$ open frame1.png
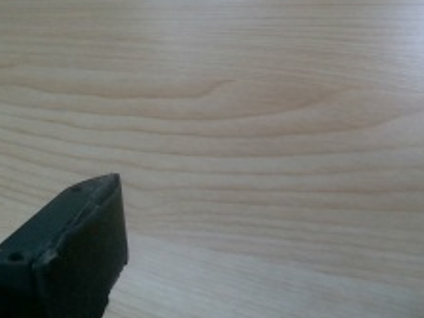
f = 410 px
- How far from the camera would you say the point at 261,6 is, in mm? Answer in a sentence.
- I'd estimate 232 mm.
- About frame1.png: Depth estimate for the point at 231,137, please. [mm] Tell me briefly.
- Somewhere near 173 mm.
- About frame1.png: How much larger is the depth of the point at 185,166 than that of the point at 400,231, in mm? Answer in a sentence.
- It's 42 mm deeper.
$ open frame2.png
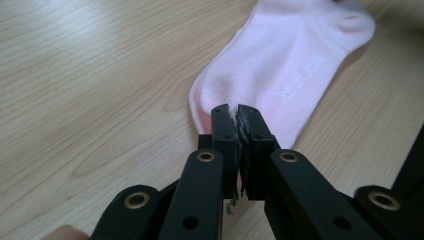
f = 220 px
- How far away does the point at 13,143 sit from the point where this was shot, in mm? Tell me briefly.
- Somewhere near 109 mm.
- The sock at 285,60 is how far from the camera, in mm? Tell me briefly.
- Roughly 153 mm from the viewpoint.
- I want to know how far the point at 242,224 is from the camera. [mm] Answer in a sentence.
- That's 106 mm.
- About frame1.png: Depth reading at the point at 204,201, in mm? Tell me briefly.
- 156 mm from the camera.
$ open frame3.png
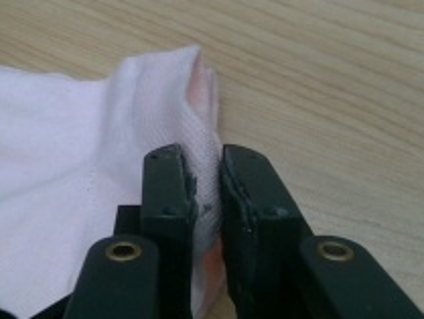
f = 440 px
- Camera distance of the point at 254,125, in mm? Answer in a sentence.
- That's 148 mm.
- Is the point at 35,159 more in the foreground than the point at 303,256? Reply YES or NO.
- NO.
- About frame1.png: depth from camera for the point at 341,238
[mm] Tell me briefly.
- 132 mm from the camera.
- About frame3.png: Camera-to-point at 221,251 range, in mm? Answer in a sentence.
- It's roughly 95 mm from the lens.
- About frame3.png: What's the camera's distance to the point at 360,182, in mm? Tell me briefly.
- Looks like 134 mm.
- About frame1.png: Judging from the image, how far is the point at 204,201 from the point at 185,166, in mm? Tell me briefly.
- Roughly 20 mm.
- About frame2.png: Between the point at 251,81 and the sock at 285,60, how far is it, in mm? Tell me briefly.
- Approximately 50 mm.
